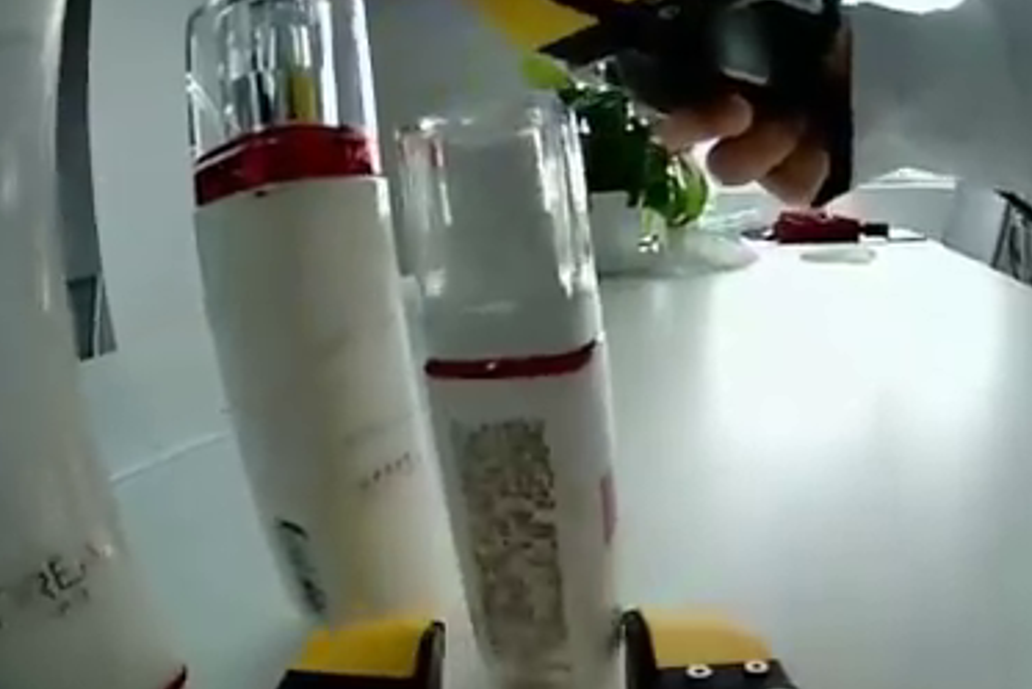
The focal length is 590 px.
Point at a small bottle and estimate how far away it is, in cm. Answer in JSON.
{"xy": [491, 175], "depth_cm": 7.4}
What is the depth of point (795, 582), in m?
0.140
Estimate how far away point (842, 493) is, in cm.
17.8
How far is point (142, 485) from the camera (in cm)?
25.2
